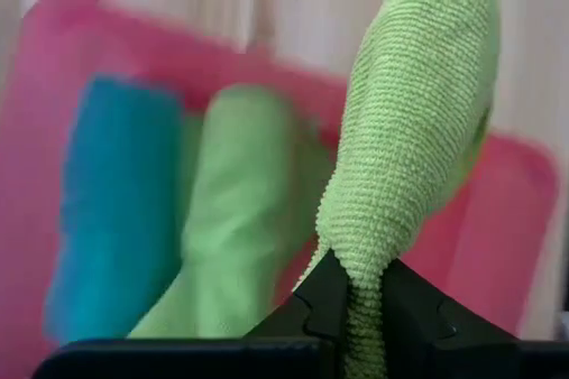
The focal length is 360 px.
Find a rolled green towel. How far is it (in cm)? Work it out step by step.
Pixel: (239, 213)
Endpoints: (189, 208), (301, 247)
Apparent size = sqrt((301 - 189)**2 + (247 - 208)**2) = 119 px
True size ~ 6.5 cm
Distance from the camera = focal length * true size / apparent size = 360 * 6.5 / 119 = 19.7 cm
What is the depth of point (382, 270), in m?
0.089
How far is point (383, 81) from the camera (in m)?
0.097
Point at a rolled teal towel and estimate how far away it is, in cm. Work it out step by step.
Pixel: (117, 213)
Endpoints: (60, 206), (176, 221)
Apparent size = sqrt((176 - 60)**2 + (221 - 206)**2) = 117 px
True size ~ 6.2 cm
Distance from the camera = focal length * true size / apparent size = 360 * 6.2 / 117 = 19.1 cm
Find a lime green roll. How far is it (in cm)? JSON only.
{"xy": [361, 252], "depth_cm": 8.7}
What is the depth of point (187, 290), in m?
0.189
